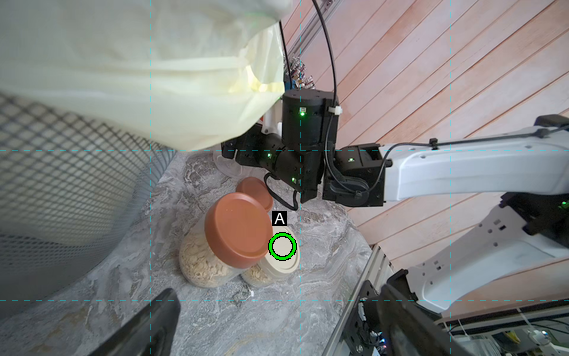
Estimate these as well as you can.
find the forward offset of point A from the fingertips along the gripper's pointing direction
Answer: 16.4 centimeters.
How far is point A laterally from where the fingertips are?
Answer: Right 0.4 centimeters.
